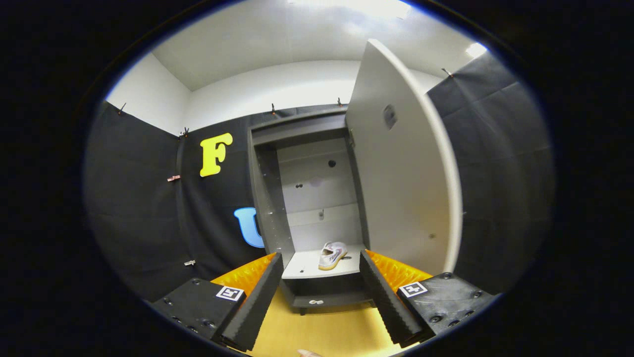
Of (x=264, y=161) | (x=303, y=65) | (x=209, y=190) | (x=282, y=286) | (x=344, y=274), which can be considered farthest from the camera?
(x=303, y=65)

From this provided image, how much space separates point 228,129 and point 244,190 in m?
0.50

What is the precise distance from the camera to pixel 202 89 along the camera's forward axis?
37.87 inches

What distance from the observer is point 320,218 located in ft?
2.50

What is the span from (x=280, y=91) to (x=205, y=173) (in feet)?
2.79

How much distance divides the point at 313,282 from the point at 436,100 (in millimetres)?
1415

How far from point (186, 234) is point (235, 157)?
0.66 meters

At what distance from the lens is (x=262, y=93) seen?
1.00 m

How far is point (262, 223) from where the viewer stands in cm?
47.1

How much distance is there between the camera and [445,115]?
2.264 feet

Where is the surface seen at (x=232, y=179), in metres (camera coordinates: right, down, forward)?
(-0.518, -0.036, 0.853)

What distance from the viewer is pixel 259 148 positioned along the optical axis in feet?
1.81

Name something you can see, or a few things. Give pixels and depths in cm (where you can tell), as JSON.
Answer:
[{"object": "shoe cabinet", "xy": [267, 198], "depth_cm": 55.6}, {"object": "pale wooden floor", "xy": [317, 332]}]

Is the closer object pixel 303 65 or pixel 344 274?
pixel 344 274

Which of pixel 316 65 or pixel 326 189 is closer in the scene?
pixel 326 189

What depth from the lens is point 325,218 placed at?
76.2 centimetres

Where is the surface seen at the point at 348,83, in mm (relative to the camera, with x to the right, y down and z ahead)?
(225, -955, 1073)

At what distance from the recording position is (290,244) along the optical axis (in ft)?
2.28
